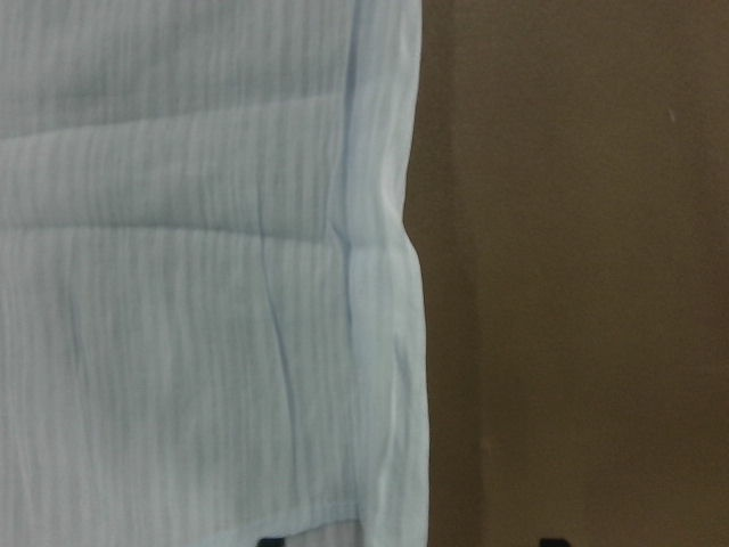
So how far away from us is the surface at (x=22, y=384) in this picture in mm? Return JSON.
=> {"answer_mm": 159}
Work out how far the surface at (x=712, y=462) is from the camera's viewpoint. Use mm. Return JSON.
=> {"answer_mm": 156}
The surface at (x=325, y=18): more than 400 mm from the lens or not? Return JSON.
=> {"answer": false}
